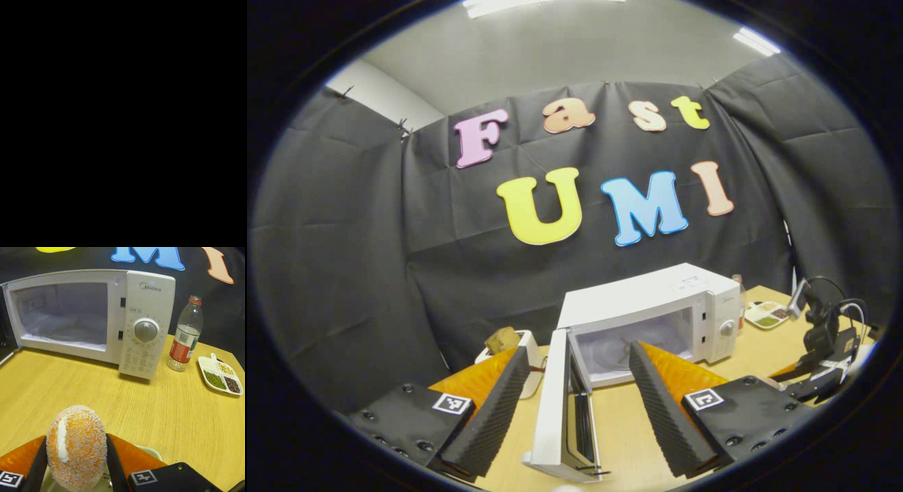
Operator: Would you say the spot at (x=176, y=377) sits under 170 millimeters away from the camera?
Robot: No.
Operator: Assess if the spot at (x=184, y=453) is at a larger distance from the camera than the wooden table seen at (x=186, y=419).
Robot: No.
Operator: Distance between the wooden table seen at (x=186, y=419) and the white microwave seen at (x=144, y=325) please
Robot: roughly 214 millimeters
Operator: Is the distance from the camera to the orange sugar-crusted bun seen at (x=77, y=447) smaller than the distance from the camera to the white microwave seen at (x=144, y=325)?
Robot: Yes.
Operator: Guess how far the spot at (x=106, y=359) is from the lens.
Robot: Estimated at 349 millimeters.
